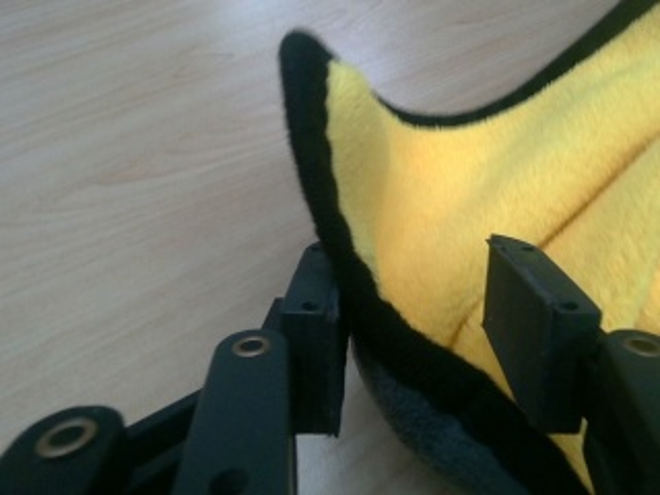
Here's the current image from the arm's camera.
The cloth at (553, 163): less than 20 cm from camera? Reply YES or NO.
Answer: YES.
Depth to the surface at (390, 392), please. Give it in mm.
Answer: About 91 mm.
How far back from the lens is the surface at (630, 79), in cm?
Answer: About 13.6 cm.
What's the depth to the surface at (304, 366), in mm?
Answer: About 76 mm.
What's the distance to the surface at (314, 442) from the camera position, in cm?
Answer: About 12.5 cm.
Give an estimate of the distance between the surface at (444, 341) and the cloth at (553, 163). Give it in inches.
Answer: About 2.4 in.
